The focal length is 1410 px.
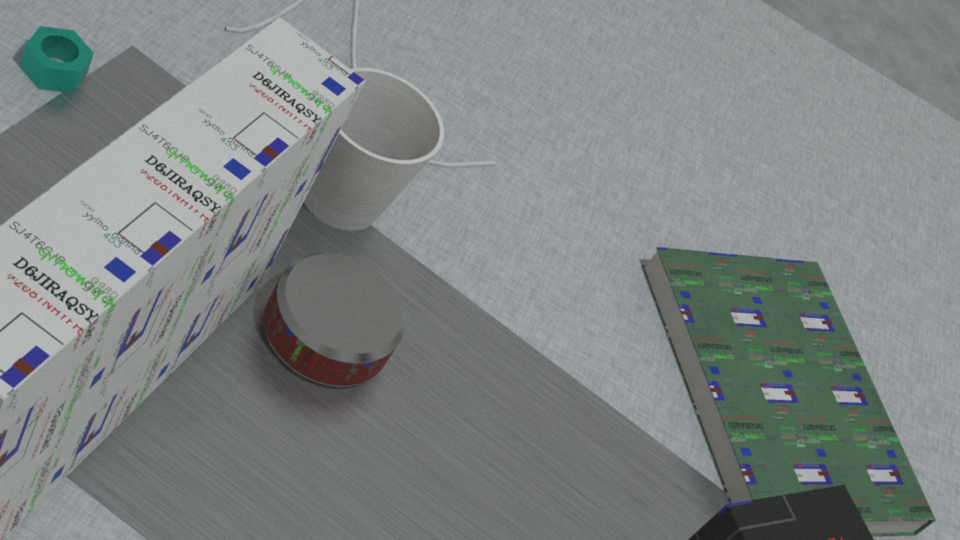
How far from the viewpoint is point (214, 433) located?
824mm

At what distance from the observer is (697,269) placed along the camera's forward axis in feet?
3.49

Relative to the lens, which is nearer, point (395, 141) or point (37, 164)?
point (37, 164)

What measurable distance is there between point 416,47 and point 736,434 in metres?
0.40

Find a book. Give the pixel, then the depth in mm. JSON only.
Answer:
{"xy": [782, 385], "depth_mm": 1024}

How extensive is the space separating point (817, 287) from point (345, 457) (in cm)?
44.5

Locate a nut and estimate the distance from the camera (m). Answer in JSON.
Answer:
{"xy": [61, 49], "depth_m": 0.948}

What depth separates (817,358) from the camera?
1.06 m

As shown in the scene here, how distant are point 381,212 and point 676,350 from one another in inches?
9.50

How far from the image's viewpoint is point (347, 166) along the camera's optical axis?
0.91m

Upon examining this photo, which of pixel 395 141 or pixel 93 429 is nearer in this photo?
pixel 93 429

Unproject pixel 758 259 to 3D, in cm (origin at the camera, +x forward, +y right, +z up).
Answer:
(110.2, 21.7, 0.8)

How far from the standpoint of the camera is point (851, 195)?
1.26 m

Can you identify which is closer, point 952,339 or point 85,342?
point 85,342

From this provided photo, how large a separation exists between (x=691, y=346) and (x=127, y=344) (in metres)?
0.46

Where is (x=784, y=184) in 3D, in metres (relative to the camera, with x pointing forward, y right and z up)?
(1.223, 0.264, 0.074)

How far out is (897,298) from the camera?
1.19m

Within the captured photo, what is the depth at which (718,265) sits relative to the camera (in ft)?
3.54

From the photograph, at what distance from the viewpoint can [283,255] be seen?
93.1 cm
